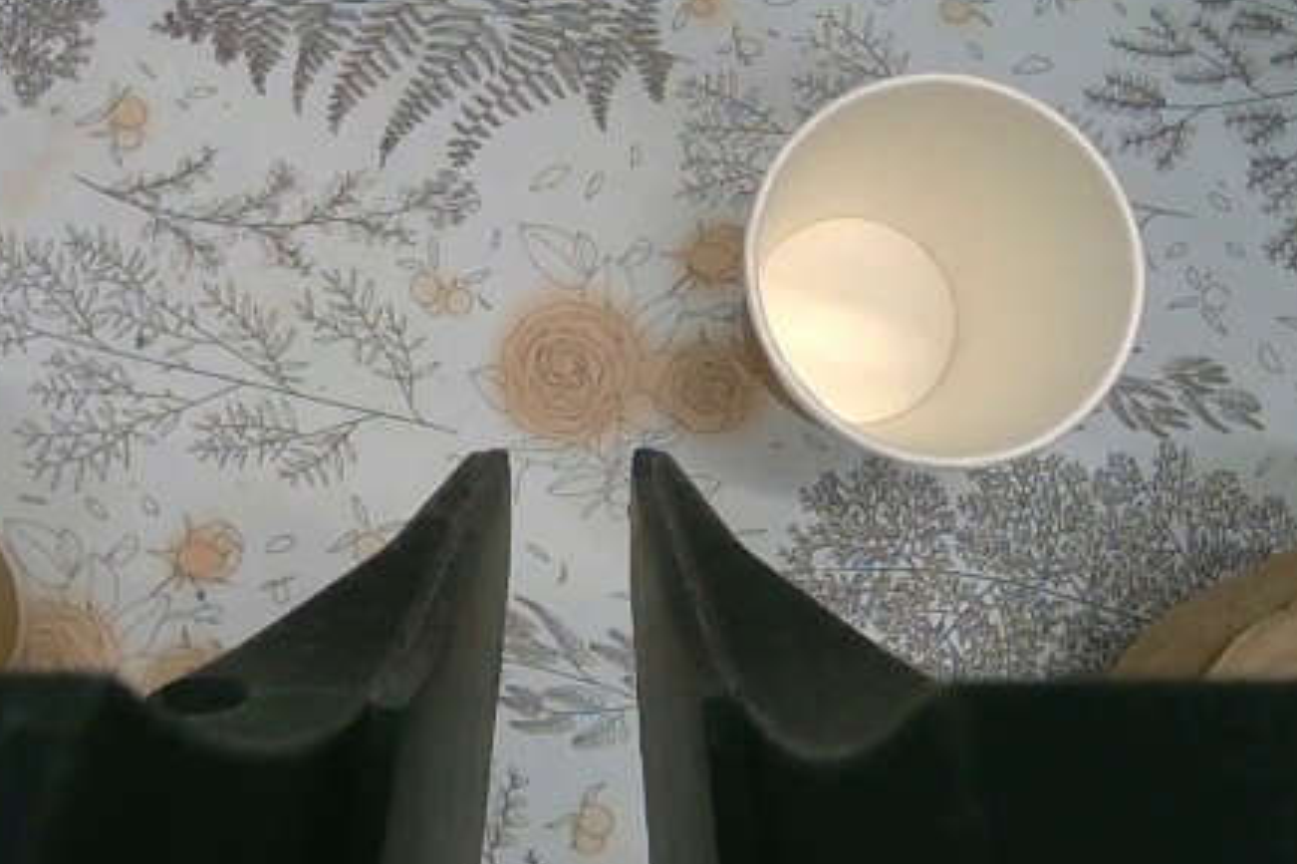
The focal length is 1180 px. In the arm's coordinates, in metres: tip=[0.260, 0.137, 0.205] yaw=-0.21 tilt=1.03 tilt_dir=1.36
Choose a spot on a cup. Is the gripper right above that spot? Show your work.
Cup: pixel (945, 237)
Where the gripper would land: (576, 500)
Offset right in the picture ≈ 0.103 m
Offset up in the picture ≈ 0.073 m
Picture right, in the arm's axes = (cos(yaw), sin(yaw)) = (cos(-0.21), sin(-0.21)) = (0.978, -0.208)
Picture up, in the arm's axes = (-sin(yaw), cos(yaw)) = (0.208, 0.978)
Move = offset right × picture right + offset up × picture up = 0.103 × (0.978, -0.208) + 0.073 × (0.208, 0.978) = (0.116, 0.050) m
New position = tip + move = (0.260, 0.137) + (0.116, 0.050) = (0.376, 0.187) m
Length of the move = √(0.116² + 0.050²) = 0.126 m
Lined up (within 0.02 m)? 0.126 ≥ 0.02, so no
